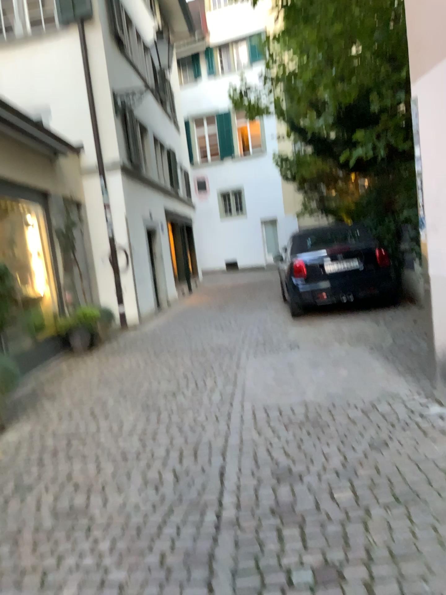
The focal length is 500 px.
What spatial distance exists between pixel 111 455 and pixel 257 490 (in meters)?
1.09

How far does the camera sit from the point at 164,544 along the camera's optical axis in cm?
219

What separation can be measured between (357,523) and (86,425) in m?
2.30

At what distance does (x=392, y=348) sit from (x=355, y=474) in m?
2.61

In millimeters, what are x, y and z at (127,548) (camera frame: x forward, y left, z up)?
(2182, 414, -1131)

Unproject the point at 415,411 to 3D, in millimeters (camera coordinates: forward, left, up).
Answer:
(3309, -1291, -802)

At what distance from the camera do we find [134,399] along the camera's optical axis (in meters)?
4.32

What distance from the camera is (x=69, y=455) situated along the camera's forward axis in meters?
3.26

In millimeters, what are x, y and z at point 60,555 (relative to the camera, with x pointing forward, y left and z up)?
(2172, 706, -1156)

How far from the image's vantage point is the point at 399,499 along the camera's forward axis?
2.30m

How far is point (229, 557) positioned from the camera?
2055 mm

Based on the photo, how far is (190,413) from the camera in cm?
387

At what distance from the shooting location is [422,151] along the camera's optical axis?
127 inches

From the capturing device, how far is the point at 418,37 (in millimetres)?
3078

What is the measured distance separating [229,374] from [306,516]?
2633mm

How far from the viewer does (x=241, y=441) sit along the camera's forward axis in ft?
10.6

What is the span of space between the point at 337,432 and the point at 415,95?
2.25 metres
